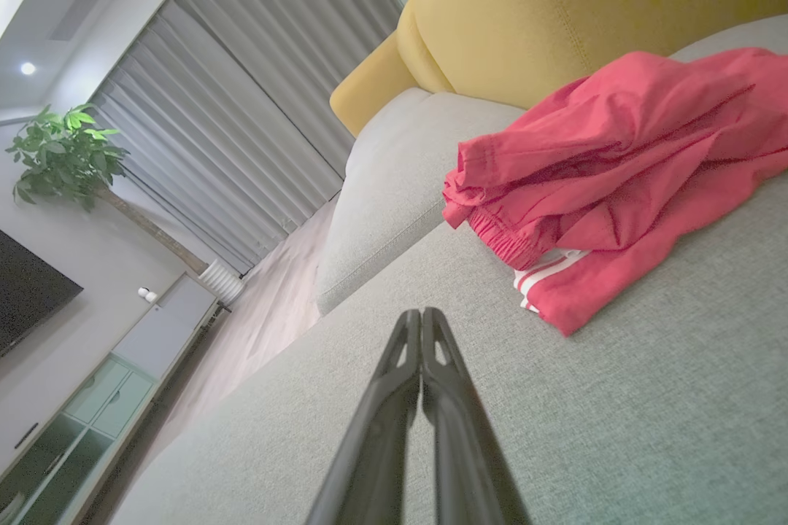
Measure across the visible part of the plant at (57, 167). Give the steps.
True size ~ 83.0 cm
Edge pixels: (24, 202), (99, 125)
Size in pixels = sqrt((99 - 24)**2 + (202 - 125)**2) = 107 px
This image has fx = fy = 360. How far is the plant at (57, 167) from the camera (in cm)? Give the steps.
Distance = focal length * true size / size in pixels = 360 * 83.0 / 107 = 279.3 cm
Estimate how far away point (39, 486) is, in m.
1.559
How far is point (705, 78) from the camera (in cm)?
17.4
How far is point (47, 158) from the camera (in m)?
2.551
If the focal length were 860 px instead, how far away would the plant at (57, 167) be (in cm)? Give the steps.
Distance = focal length * true size / size in pixels = 860 * 83.0 / 107 = 667.1 cm
